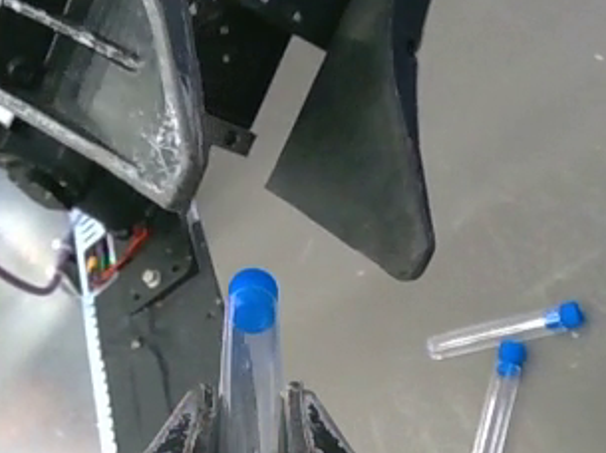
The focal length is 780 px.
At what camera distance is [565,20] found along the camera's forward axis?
19.25 inches

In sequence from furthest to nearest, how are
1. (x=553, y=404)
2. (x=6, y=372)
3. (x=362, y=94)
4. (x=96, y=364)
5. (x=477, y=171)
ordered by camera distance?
(x=6, y=372), (x=96, y=364), (x=477, y=171), (x=553, y=404), (x=362, y=94)

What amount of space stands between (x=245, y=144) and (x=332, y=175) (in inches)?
1.67

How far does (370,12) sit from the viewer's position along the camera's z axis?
250mm

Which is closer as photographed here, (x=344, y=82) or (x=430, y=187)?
(x=344, y=82)

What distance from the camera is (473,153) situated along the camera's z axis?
482mm

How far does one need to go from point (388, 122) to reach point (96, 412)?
420 millimetres

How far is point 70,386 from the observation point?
60.4 cm

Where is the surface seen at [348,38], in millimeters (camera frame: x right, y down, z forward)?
(14, -59, 255)

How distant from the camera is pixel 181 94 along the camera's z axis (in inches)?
6.46

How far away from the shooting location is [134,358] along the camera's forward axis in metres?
0.573

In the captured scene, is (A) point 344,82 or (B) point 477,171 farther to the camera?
(B) point 477,171

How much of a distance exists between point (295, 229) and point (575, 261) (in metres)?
0.198

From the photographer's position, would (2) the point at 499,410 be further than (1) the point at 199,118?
Yes

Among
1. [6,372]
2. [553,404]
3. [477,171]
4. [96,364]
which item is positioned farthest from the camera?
[6,372]

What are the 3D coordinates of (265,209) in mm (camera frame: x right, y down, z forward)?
(-28, -11, 569)

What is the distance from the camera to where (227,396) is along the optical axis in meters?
0.138

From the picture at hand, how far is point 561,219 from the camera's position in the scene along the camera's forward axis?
1.403ft

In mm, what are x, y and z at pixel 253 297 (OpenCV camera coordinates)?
(-11, 16, 176)

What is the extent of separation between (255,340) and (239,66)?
0.129m

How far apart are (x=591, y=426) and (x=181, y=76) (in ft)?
0.945

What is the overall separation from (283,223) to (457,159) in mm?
132

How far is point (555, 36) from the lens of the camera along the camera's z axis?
1.599 ft
